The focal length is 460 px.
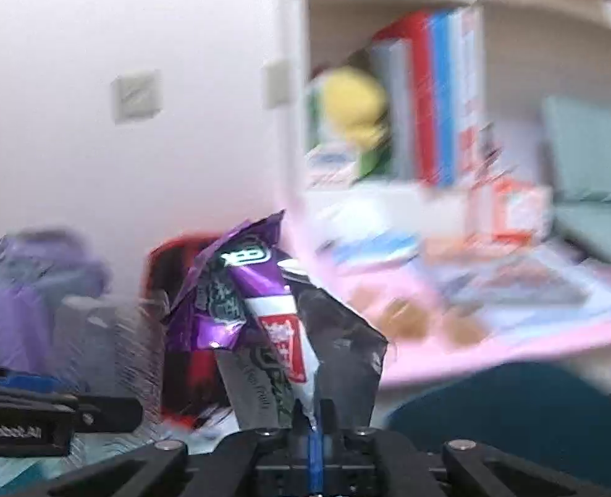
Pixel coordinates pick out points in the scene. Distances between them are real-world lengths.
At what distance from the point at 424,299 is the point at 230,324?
42.6cm

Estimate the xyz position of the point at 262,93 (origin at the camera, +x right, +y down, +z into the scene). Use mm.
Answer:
(-84, -301, 857)

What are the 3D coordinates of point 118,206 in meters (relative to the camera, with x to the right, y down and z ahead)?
(-0.373, -0.090, 0.867)

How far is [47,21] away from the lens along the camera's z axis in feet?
2.455

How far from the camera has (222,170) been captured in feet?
2.891

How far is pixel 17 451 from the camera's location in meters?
0.118

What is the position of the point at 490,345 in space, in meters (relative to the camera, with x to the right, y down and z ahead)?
(0.179, 0.091, 0.413)

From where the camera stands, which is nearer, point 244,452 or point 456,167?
point 244,452

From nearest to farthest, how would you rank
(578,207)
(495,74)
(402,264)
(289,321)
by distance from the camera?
(289,321)
(402,264)
(578,207)
(495,74)

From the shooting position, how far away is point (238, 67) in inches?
32.92

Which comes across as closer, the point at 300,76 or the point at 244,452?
the point at 244,452

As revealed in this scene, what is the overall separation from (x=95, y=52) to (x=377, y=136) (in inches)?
22.45

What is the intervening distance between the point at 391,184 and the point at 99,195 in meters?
0.565

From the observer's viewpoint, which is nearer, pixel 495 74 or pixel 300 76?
pixel 300 76

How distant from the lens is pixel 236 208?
2.961ft

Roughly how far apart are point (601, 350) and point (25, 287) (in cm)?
84.1

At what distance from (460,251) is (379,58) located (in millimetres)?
331

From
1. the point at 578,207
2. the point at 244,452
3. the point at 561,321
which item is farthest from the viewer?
the point at 578,207

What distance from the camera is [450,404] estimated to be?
1.163 ft

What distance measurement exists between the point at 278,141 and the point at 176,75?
0.241 metres

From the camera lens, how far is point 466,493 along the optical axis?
0.229 ft

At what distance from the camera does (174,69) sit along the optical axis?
0.819 metres

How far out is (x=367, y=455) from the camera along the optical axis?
93 millimetres
